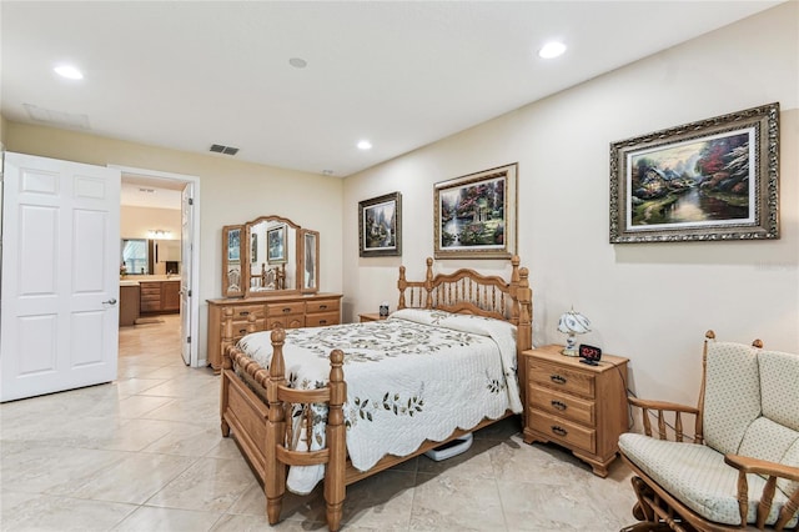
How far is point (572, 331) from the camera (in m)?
2.660
